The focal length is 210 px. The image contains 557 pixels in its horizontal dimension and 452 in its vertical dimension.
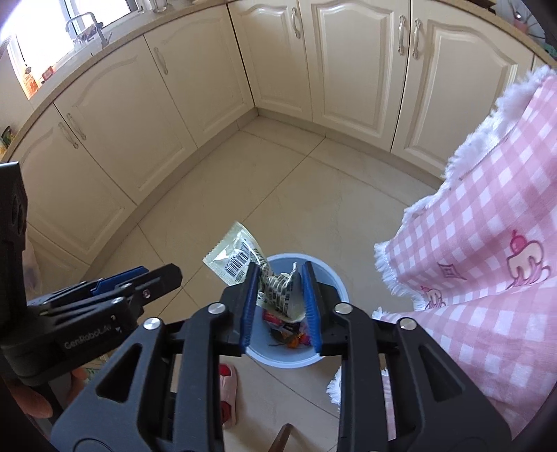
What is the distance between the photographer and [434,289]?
18.6 cm

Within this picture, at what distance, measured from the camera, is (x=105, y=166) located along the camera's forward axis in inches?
26.00

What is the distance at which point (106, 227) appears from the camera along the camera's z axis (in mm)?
768

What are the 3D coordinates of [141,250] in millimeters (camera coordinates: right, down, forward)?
(-645, 168, 841)

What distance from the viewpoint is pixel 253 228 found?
31.99 inches

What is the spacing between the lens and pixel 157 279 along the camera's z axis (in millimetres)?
118

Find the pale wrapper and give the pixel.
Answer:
[244, 259]

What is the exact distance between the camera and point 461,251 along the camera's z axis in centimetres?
12.3

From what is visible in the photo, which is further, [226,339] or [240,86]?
[240,86]

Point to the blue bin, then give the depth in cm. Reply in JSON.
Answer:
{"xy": [334, 278], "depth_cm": 41.2}

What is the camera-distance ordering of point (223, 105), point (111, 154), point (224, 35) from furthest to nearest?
point (223, 105) → point (224, 35) → point (111, 154)

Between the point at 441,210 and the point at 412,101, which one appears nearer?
the point at 441,210

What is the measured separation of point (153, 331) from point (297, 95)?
1.052m

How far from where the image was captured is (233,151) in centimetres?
108.7

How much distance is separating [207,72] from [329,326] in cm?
109.2

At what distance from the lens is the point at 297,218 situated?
0.808 m

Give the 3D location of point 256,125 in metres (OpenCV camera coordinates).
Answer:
(-0.139, -0.524, 1.186)

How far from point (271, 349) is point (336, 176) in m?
0.704

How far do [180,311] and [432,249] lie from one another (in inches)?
30.93
